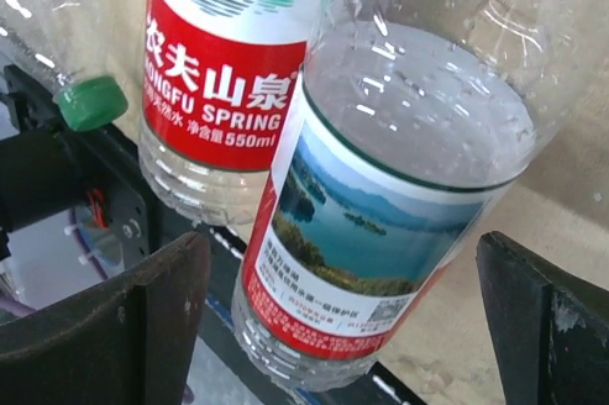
Query: Relative to the bottle at column 413, row 142, does the green cap at column 93, row 101 belong to the foreground or the background of the shot?
Result: The background
Query: If the camera's far clipping plane were pulled steadily inward, which of the green cap at column 93, row 101 or the bottle at column 413, row 142 would get clipped first?
Result: The green cap
Query: Measuring the green cap at column 93, row 101's sideways offset from the gripper along the camera's right-to-left axis, is it negative or positive?
Result: Positive
Query: Which is horizontally closer to the left edge of the image, the bottle at column 413, row 142 or the green cap at column 93, row 101?
Result: The green cap
